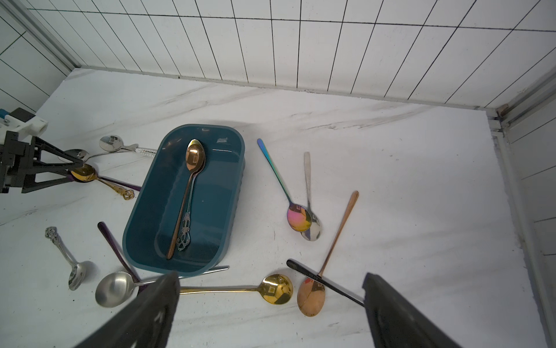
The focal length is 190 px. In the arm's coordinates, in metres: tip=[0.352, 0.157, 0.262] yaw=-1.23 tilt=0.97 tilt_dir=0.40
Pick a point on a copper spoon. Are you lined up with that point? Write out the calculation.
Copper spoon: at (311, 289)
Where the gripper would land if lowered straight down: (282, 287)
Offset right in the image ~ 0.044 m
Offset up in the image ~ -0.001 m
Image right, in the arm's axes = (cos(yaw), sin(yaw)) = (cos(-1.23), sin(-1.23)) = (0.334, -0.942)
Image up, in the arm's axes = (-sin(yaw), cos(yaw)) = (0.942, 0.334)
Move = offset right * image right + offset up * image up = 0.044 * (0.334, -0.942) + (-0.001) * (0.942, 0.334) = (0.014, -0.042) m
New position = tip + move = (0.352, 0.157) + (0.014, -0.042) = (0.366, 0.115) m
Distance to move = sqrt(0.014**2 + (-0.042)**2) = 0.044 m
Lined up (within 0.02 m)? 0.044 >= 0.02, so no
